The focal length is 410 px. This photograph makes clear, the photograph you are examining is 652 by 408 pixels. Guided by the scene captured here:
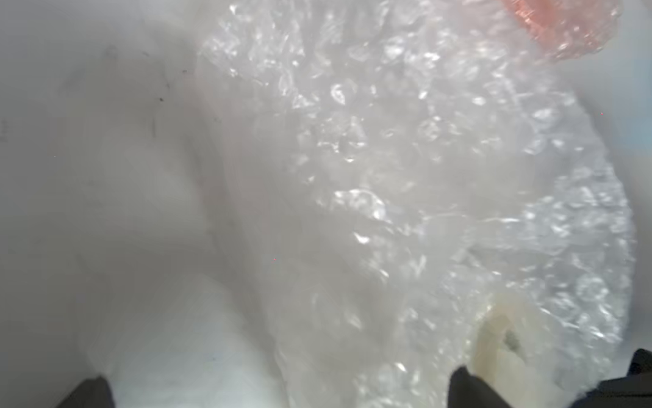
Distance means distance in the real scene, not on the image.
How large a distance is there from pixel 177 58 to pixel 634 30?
41.9 cm

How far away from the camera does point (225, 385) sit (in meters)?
0.121

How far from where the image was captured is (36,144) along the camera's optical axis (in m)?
0.085

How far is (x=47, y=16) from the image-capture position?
0.275 feet

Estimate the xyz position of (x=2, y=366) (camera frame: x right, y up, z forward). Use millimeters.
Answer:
(-70, -33, 84)

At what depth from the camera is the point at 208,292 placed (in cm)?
11.5

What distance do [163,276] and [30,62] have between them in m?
0.058

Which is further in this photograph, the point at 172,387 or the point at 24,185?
the point at 172,387

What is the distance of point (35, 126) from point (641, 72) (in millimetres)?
466

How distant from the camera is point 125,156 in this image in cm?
9.8

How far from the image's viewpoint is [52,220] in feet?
0.290

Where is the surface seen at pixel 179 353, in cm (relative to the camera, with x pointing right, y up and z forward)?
(-4.0, -3.8, 11.1)

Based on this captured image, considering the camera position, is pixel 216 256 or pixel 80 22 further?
pixel 216 256

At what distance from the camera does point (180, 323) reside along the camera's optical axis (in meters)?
0.110

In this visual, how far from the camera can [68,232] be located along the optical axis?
91mm

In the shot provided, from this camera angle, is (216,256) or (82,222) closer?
(82,222)

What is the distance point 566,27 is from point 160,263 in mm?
203

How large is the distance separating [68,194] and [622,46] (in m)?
0.415

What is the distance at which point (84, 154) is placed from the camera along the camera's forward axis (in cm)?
9.1

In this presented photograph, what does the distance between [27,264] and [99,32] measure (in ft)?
0.175

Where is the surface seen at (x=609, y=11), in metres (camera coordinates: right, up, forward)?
(0.129, 0.084, 0.198)
